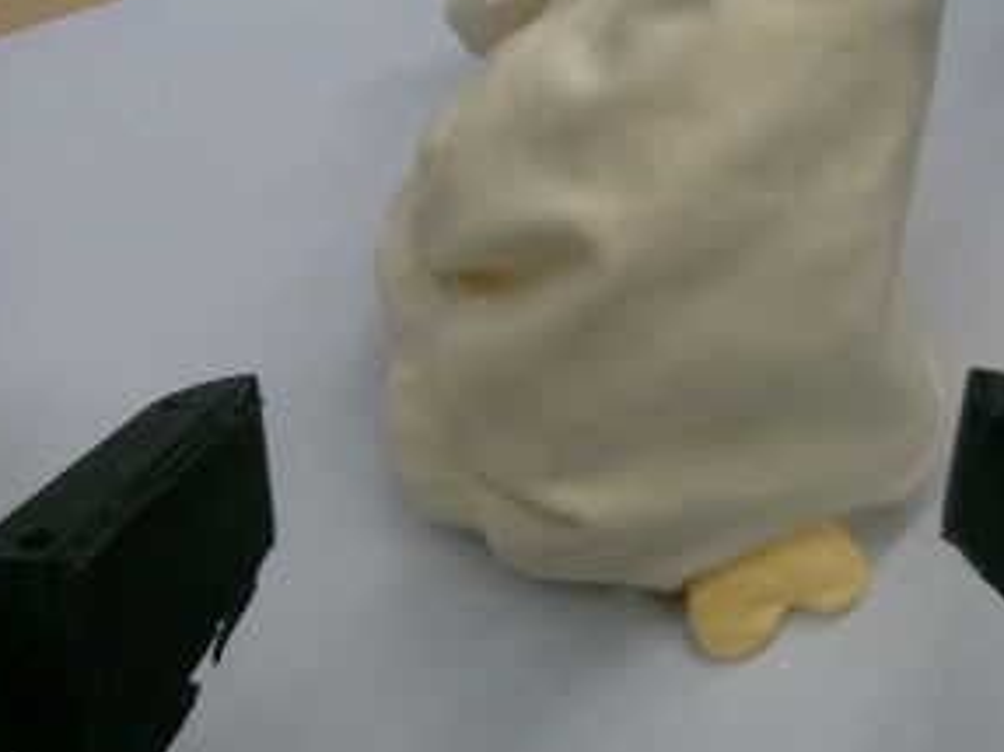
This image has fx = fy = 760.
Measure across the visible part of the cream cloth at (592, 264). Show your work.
True span ≈ 11.6 cm
Edges: (379, 264), (893, 264)
Span in the image = 893 - 379 = 514 px
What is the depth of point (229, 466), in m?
0.08
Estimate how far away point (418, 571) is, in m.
0.19
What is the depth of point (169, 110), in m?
0.30
